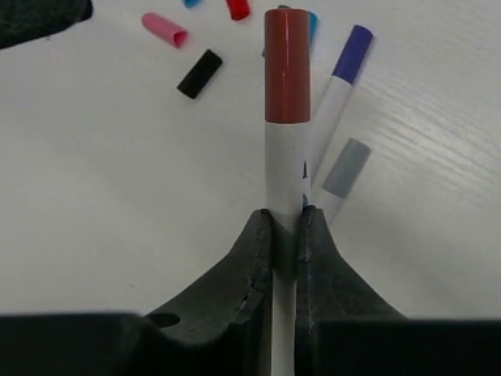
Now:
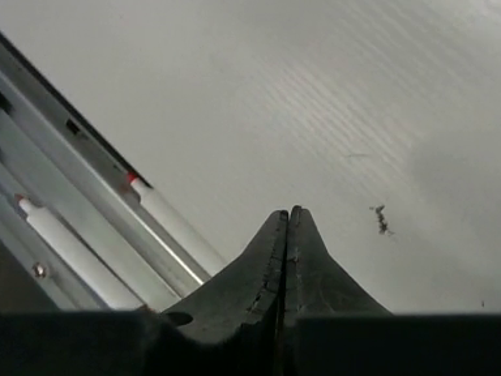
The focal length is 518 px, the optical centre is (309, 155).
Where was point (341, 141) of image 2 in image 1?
out of view
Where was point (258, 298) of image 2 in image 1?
on the gripper
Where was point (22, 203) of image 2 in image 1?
out of view
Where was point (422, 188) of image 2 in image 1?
out of view
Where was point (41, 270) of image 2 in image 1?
out of view
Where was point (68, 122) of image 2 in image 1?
out of view
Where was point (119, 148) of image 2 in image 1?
out of view
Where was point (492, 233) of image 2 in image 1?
out of view
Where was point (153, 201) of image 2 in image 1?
out of view
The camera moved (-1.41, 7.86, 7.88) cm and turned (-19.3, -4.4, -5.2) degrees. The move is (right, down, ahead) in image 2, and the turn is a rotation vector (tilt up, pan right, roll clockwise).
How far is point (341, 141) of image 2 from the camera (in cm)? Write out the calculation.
In image 1: out of view, so can't triangulate
Depth by eye ≈ 21.8 cm
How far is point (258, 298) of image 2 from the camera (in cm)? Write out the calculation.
In image 1: it moves with the camera, so can't triangulate
Depth by eye ≈ 8.4 cm
